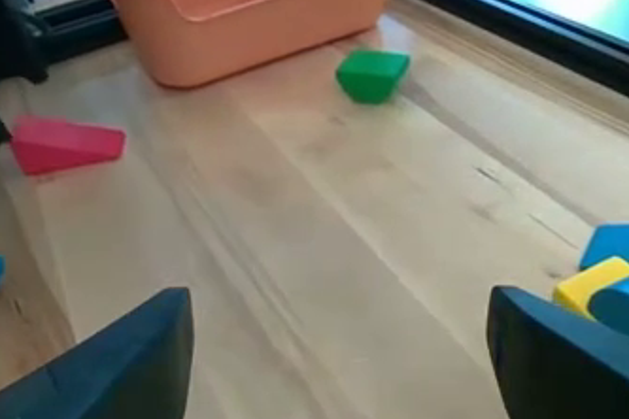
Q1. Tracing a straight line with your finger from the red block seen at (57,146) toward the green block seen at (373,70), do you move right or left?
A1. Right

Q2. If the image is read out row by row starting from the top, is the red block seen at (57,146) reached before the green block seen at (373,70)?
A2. No

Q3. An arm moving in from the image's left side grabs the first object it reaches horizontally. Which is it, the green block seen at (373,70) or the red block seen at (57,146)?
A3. The red block

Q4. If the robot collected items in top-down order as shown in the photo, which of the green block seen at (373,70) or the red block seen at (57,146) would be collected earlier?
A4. The green block

